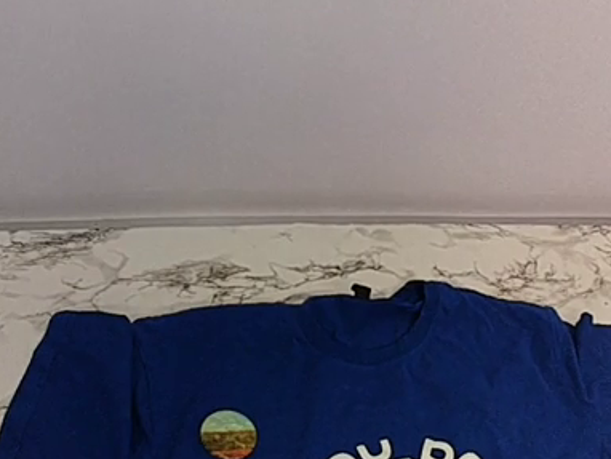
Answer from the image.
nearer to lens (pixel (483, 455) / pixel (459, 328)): Pixel (483, 455).
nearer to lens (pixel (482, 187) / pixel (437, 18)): Pixel (437, 18).
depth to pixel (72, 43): 17.2 inches.
